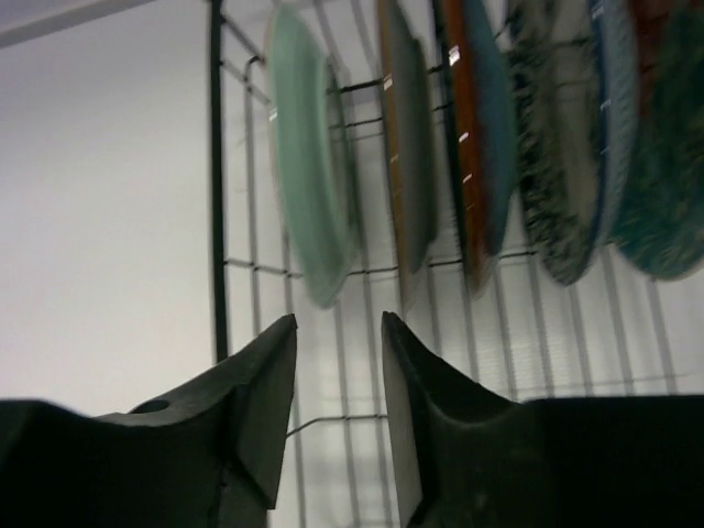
### Tell me whether the jaws would still fall short of the pale green plate at pixel (311, 149) once pushed 19 cm along their axis. Reply YES or NO.
NO

### How far should the hand move laterally to line up with the pale green plate at pixel (311, 149)? Tell me briefly.
About 1.6 cm left, I think.

